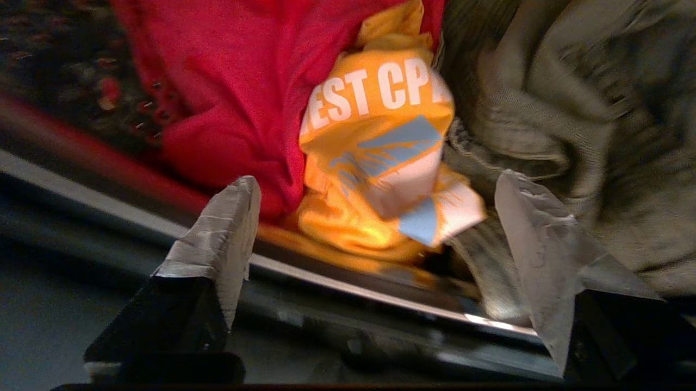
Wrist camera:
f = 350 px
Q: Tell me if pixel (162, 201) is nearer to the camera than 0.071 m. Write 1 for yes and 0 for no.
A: 0
